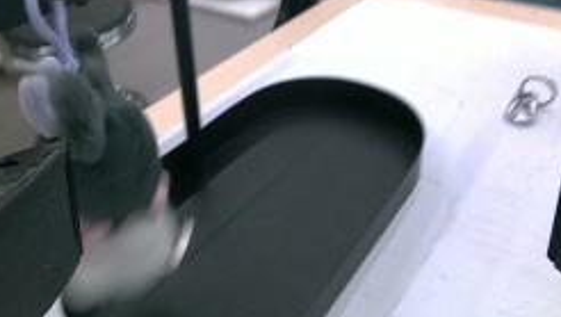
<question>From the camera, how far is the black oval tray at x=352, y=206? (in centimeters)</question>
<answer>~35.4 centimeters</answer>
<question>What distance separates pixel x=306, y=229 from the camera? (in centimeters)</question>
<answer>~33.8 centimeters</answer>
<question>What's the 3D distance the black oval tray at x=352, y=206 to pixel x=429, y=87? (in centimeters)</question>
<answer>~18.7 centimeters</answer>
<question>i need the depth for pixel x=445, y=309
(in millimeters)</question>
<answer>~287 millimeters</answer>
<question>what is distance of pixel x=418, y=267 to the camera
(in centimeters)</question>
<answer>~31.1 centimeters</answer>
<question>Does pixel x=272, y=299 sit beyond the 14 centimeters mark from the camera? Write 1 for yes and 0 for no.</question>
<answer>1</answer>
